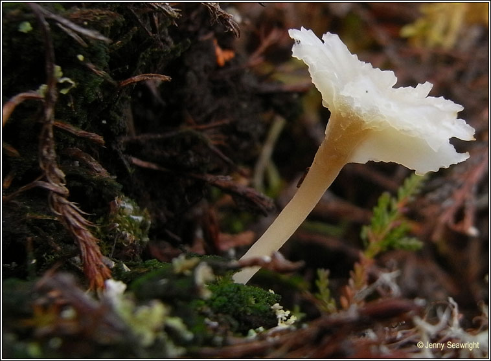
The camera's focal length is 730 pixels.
the white mushroom @ (x=362, y=130) camera distance = 5.4 centimetres
the small green plant @ (x=383, y=236) camera distance = 7.2 centimetres
the spot at (x=179, y=287) camera distance = 4.5 centimetres
the curled dry stem @ (x=59, y=176) camera distance = 5.0 centimetres
the spot at (x=31, y=115) camera distance = 5.0 centimetres
the mushroom stem @ (x=307, y=191) camera distance = 5.6 centimetres
the spot at (x=4, y=4) distance from lens = 4.8 centimetres
